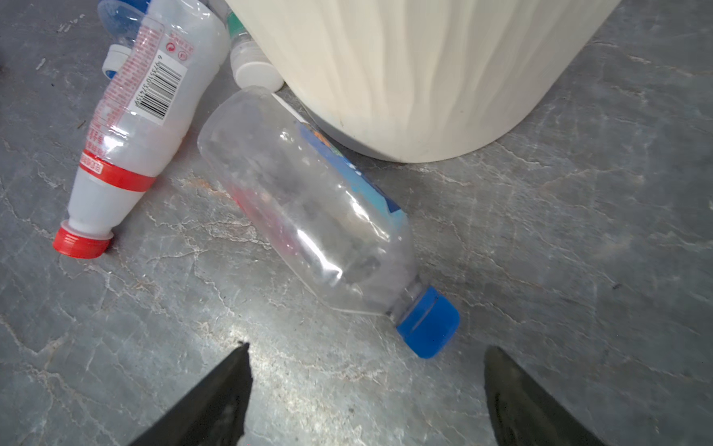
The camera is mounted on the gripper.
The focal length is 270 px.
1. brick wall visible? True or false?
false
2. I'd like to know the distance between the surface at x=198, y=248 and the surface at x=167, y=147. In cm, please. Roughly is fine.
roughly 8 centimetres
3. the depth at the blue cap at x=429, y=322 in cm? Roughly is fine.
roughly 13 centimetres
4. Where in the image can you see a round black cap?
round black cap not visible
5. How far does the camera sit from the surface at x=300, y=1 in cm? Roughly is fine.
roughly 8 centimetres
